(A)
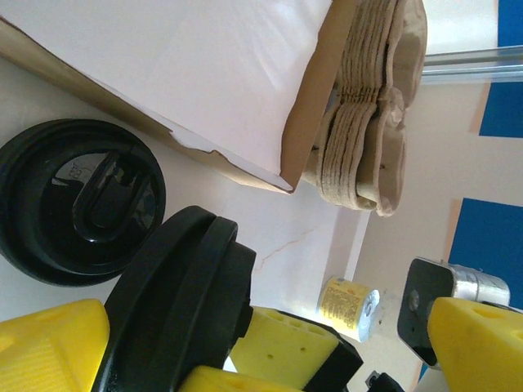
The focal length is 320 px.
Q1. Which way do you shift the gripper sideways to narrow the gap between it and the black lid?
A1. Left.

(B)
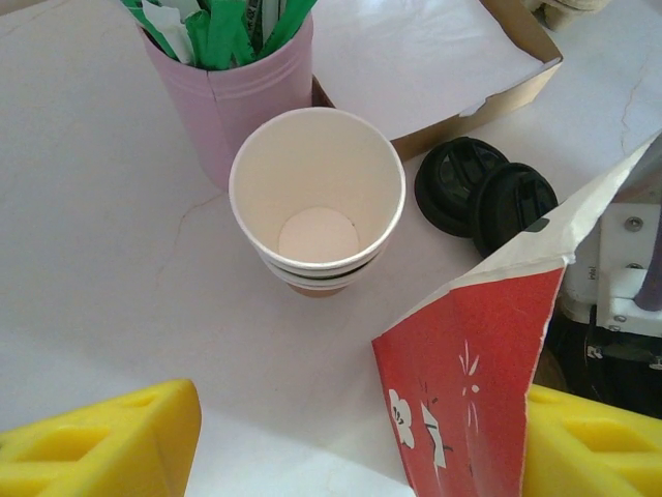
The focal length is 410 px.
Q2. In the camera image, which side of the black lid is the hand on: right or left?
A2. Left.

